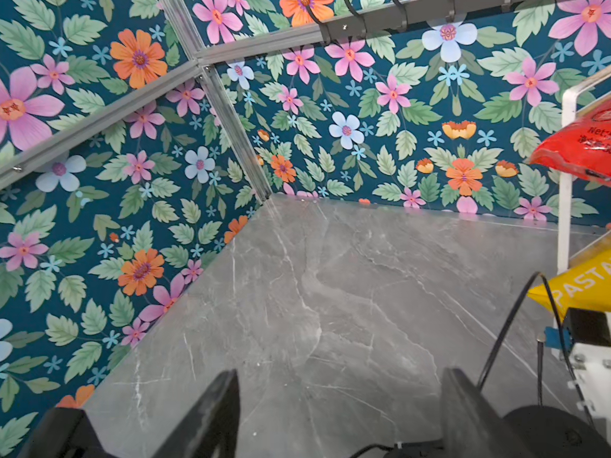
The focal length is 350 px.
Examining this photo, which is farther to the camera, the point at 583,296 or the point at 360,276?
the point at 360,276

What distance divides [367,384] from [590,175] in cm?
42.2

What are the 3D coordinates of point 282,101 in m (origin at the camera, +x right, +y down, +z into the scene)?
(-0.052, -0.290, 0.823)

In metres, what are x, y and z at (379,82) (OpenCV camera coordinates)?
(0.147, -0.271, 0.650)

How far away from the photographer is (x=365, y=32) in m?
0.553

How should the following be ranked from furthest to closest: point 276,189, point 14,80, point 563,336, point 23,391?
point 276,189
point 23,391
point 14,80
point 563,336

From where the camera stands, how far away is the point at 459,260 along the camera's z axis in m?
0.633

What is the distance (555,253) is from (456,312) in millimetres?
197

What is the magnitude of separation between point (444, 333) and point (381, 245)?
9.01 inches

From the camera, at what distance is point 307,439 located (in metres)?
0.525

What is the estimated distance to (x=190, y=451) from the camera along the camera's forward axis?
72 millimetres

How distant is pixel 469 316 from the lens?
0.552 meters

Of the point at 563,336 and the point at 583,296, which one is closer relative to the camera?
the point at 563,336

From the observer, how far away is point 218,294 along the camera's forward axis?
0.813 m

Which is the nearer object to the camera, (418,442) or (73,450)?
(418,442)

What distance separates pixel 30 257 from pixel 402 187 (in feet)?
2.452

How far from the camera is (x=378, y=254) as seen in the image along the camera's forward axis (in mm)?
719

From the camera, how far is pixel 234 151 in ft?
3.312

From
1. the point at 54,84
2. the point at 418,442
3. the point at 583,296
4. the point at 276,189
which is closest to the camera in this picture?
the point at 418,442

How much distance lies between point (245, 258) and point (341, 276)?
27.1 centimetres

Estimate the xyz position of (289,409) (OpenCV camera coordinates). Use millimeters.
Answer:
(-19, 252, 565)

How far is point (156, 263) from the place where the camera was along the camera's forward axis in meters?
0.892

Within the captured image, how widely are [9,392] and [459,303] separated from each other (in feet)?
2.667
